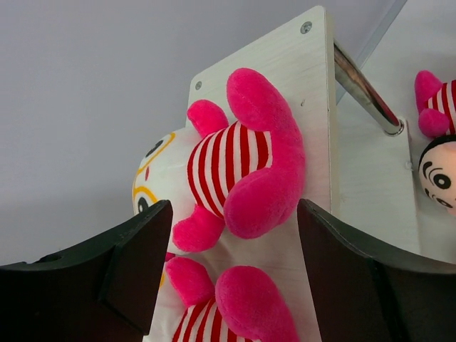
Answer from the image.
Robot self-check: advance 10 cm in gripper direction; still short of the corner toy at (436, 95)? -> yes
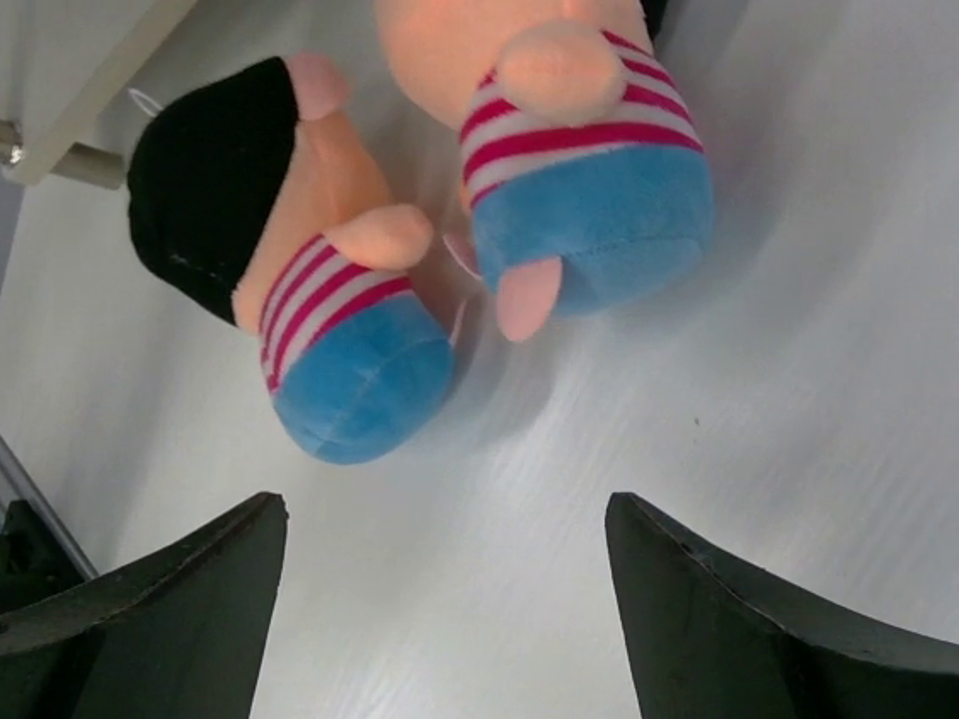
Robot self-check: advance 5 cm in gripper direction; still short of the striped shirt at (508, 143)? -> yes
